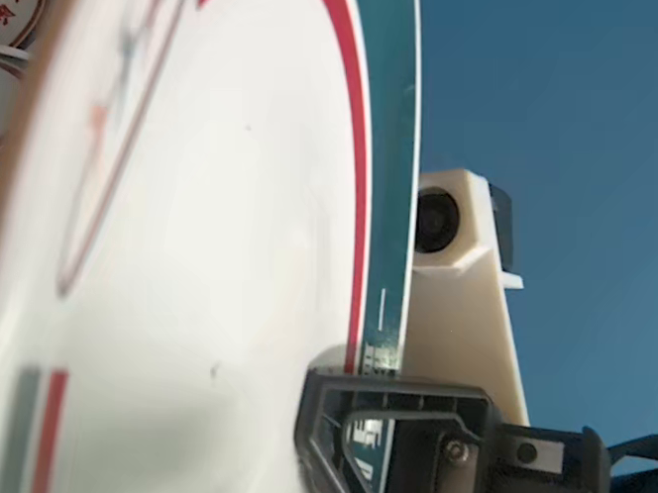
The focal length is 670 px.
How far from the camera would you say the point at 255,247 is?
0.123 metres

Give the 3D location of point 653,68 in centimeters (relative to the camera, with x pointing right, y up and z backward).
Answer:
(29.6, 15.8, -68.5)

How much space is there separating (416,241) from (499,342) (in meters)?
0.042

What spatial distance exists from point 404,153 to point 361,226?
2.5 cm

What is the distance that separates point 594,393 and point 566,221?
6.13 inches

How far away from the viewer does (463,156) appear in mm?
729

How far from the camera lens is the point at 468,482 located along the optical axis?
196 mm

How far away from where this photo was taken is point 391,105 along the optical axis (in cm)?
18.1

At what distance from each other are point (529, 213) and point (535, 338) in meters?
0.116

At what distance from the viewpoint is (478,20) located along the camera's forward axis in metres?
0.730

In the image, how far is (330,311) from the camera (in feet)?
0.569

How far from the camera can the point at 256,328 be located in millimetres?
130

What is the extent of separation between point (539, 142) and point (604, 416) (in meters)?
0.254

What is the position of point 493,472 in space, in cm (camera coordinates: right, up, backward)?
(4.5, -6.2, -20.8)

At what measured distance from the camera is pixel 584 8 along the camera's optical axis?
702 mm

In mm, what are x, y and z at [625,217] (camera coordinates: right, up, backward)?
(271, 27, -687)

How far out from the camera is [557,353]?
700 mm

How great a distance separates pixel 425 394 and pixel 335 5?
10.7 centimetres
